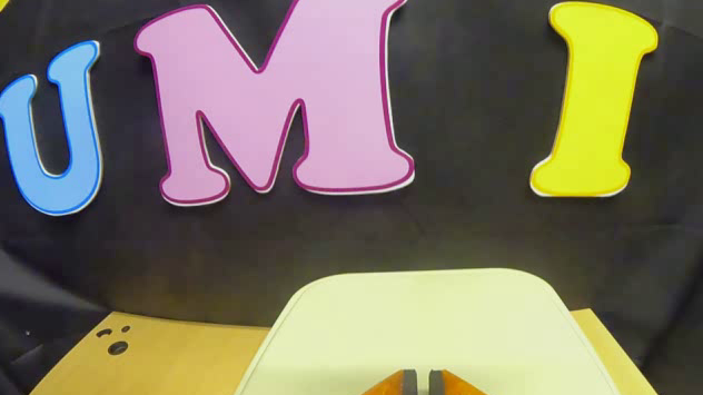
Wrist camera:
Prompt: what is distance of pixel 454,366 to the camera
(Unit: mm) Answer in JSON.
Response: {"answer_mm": 156}

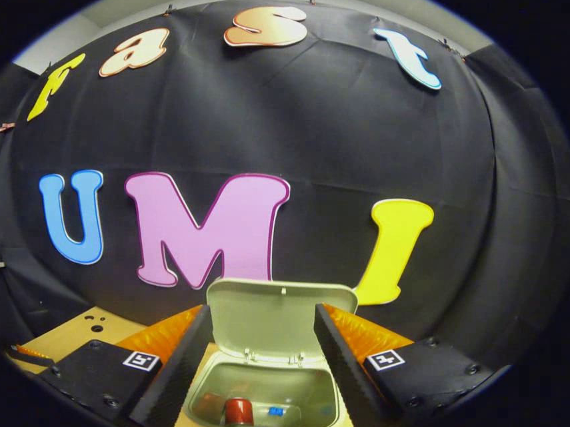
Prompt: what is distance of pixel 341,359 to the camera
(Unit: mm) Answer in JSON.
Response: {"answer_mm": 77}

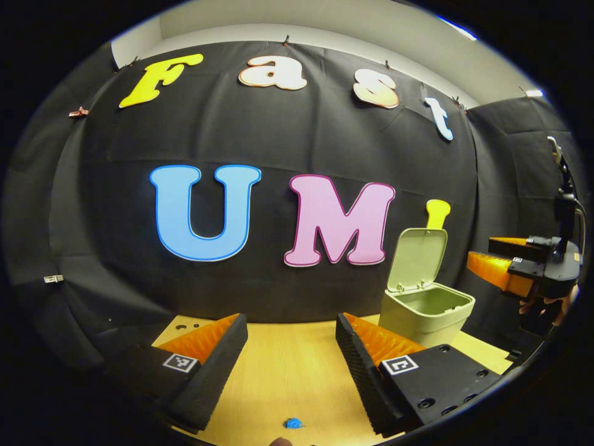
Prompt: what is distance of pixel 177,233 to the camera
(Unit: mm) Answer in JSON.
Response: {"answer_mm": 487}

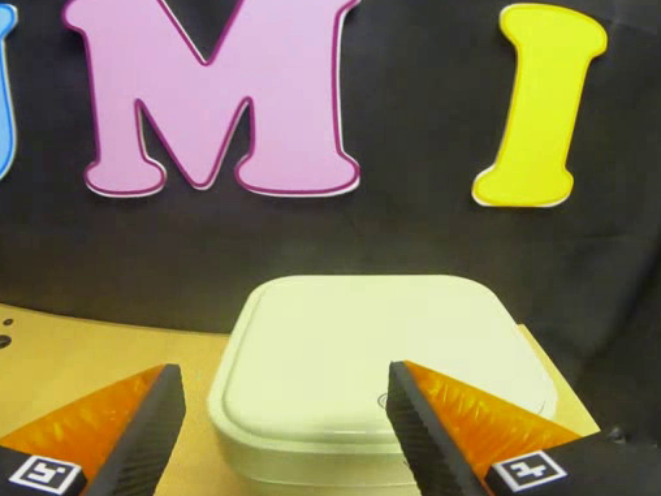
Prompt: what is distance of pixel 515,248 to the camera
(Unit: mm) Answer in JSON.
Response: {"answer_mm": 590}

